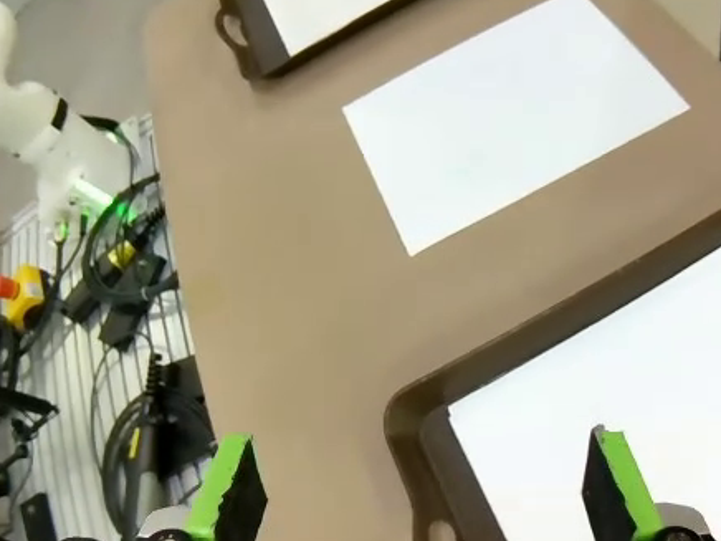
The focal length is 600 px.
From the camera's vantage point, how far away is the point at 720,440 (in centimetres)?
36.5

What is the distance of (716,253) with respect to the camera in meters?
0.42

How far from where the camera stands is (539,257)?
0.49 m

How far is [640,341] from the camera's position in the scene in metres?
0.42

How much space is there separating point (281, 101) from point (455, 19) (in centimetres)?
22.5

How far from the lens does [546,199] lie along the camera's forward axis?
19.88 inches

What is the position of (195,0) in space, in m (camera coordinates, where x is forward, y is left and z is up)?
(0.885, 0.276, 0.435)

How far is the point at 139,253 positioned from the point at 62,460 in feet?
1.12

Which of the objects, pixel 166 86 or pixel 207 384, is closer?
pixel 207 384

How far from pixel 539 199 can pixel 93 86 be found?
110.61 inches

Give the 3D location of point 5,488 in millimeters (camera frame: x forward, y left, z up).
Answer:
(812, 586, -351)

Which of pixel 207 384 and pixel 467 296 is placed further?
pixel 207 384

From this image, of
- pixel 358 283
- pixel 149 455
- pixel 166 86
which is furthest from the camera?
pixel 166 86

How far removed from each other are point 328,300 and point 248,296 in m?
0.09

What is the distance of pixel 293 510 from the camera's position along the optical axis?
48.6cm

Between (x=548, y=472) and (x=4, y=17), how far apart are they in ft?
3.00

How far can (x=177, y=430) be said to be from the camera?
729 millimetres

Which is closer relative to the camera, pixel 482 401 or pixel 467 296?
pixel 482 401

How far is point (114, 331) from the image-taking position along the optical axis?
2.728ft

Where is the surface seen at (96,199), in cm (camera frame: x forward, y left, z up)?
(90.3, 42.9, 11.3)

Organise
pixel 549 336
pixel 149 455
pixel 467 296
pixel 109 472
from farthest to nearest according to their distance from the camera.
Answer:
pixel 109 472 → pixel 149 455 → pixel 467 296 → pixel 549 336

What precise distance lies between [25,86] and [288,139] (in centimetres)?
46.4

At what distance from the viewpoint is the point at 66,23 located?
10.654 ft
